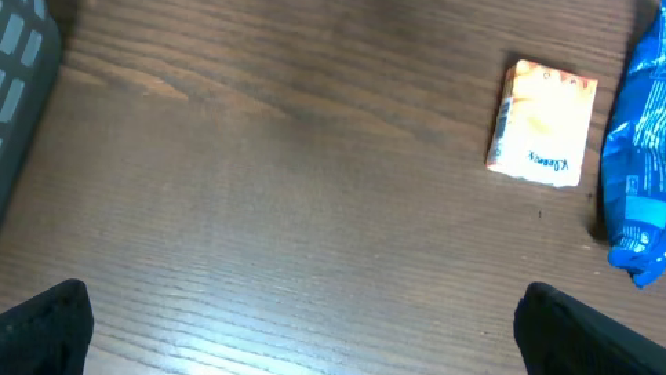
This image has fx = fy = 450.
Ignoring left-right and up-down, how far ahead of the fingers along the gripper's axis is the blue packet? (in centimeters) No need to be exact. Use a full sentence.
Looking down the gripper's axis, the fingertips are behind the blue packet by 21 cm.
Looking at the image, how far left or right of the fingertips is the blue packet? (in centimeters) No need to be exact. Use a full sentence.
Lining my fingers up with the blue packet takes a sideways move of 25 cm to the right.
